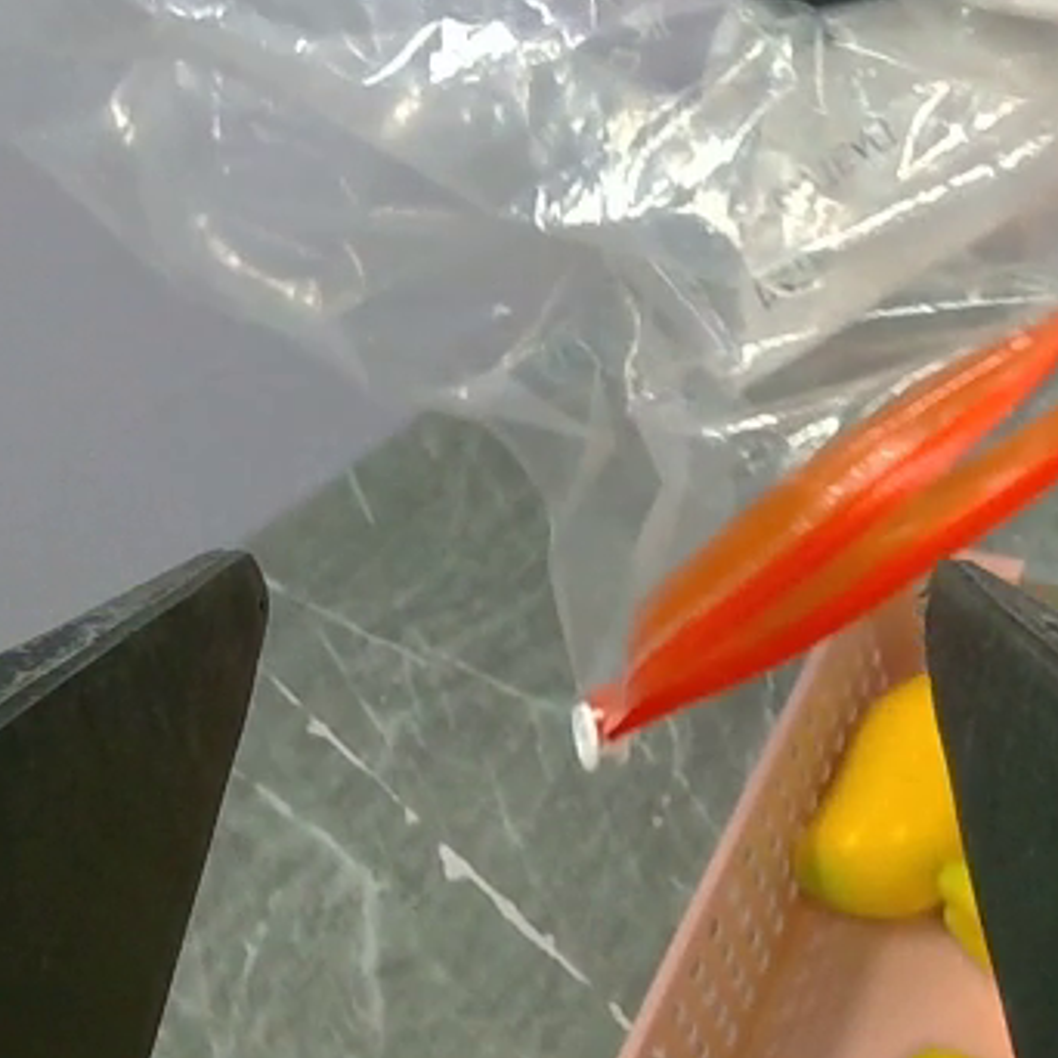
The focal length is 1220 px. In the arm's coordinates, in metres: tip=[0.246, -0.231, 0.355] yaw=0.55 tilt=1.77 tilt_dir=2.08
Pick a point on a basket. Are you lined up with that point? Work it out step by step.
Basket: pixel (781, 1022)
Going straight down, the gripper lands: below the picture
Gap right in the picture: about -0.030 m
Gap up in the picture: about 0.110 m
Picture right, in the arm's axes = (cos(yaw), sin(yaw)) = (cos(0.55), sin(0.55)) = (0.853, 0.523)
Picture up, in the arm's axes = (-sin(yaw), cos(yaw)) = (-0.523, 0.853)
Move = gap right * picture right + gap up * picture up = -0.030 * (0.853, 0.523) + 0.110 * (-0.523, 0.853) = (-0.083, 0.078) m
Goal = tip + move = (0.246, -0.231) + (-0.083, 0.078) = (0.163, -0.153) m
Distance to move = sqrt((-0.083)^2 + 0.078^2) = 0.114 m
Lined up (within 0.02 m)? 0.114 >= 0.02, so no
